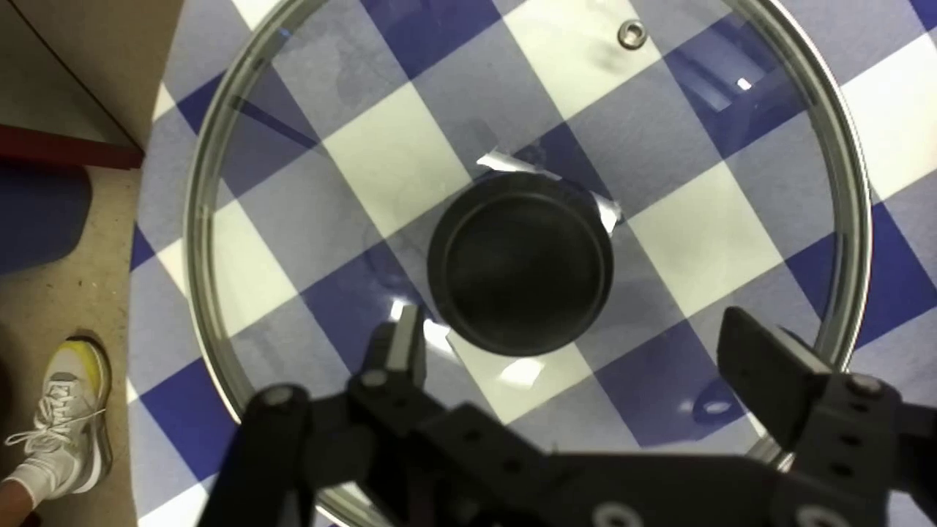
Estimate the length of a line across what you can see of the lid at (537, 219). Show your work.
True size ≈ 25.1 cm
Opposite edges: (188, 206), (869, 233)
Size in the image = √((869 - 188)² + (233 - 206)²) = 682 px
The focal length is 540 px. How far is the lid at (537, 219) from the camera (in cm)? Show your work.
Distance from the camera = focal length × true size / size in the image = 540 × 25.1 / 682 = 19.9 cm
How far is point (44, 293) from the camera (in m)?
1.004
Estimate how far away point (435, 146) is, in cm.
20.2
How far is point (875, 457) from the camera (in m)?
0.088
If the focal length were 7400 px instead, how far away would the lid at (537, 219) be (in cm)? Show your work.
Distance from the camera = focal length × true size / size in the image = 7400 × 25.1 / 682 = 272.3 cm
